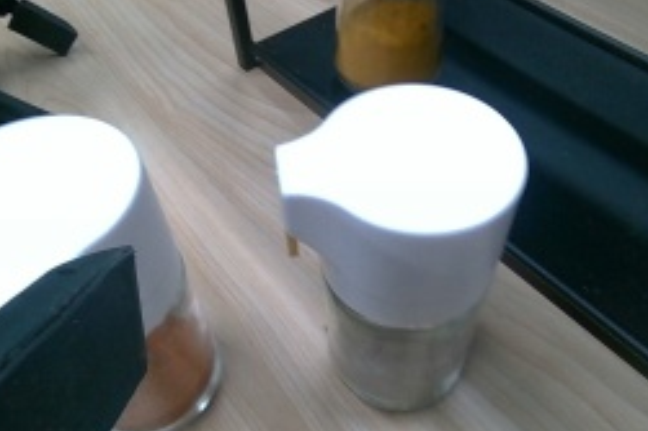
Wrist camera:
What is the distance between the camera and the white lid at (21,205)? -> The white lid at (21,205) appears at a camera distance of 15 centimetres.
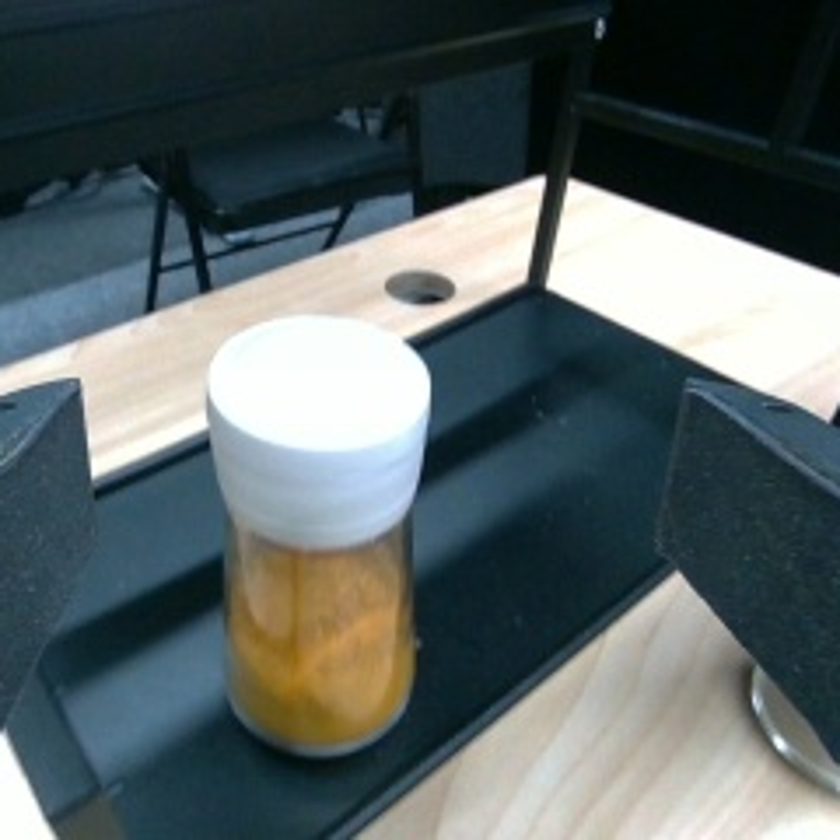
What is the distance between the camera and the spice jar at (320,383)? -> The spice jar at (320,383) appears at a camera distance of 19 centimetres.
